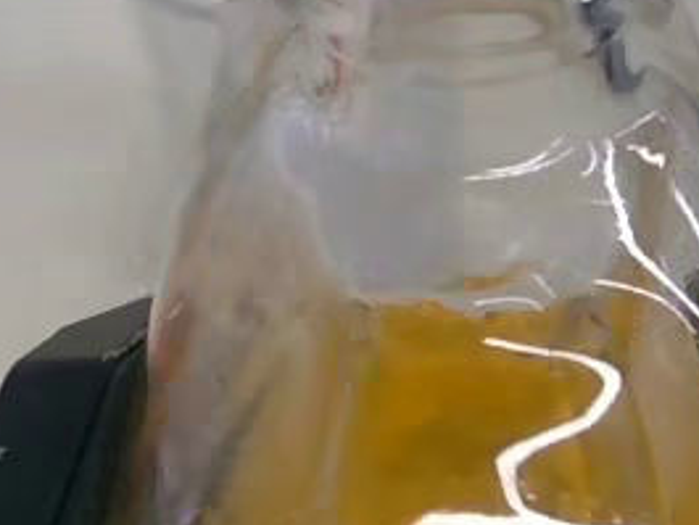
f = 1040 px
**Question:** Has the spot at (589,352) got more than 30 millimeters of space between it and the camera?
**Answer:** yes

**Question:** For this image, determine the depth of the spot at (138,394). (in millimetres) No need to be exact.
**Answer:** 73

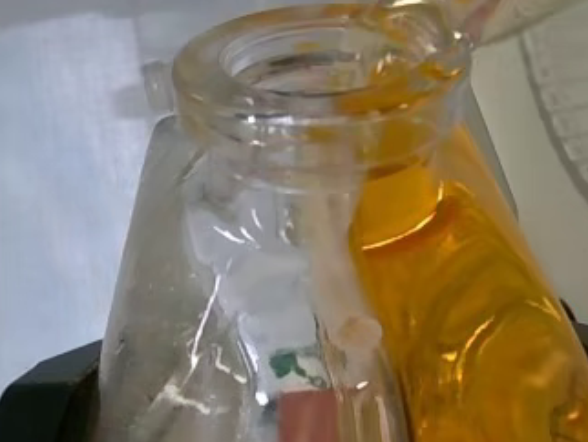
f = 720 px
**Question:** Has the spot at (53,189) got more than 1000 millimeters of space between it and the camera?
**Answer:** no

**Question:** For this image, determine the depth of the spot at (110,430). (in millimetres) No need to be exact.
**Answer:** 70

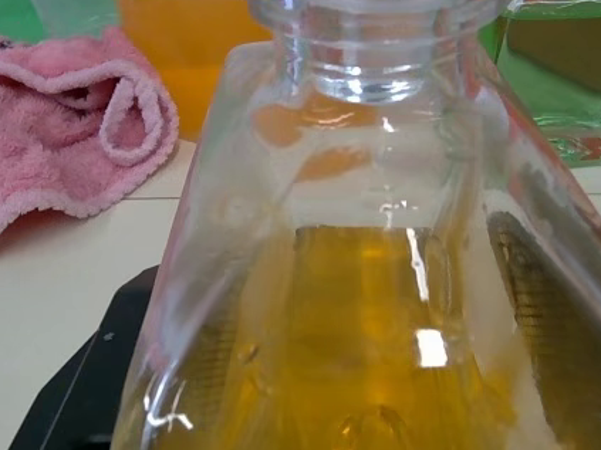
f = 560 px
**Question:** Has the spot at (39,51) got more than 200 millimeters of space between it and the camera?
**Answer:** yes

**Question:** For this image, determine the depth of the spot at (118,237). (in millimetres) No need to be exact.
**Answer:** 242

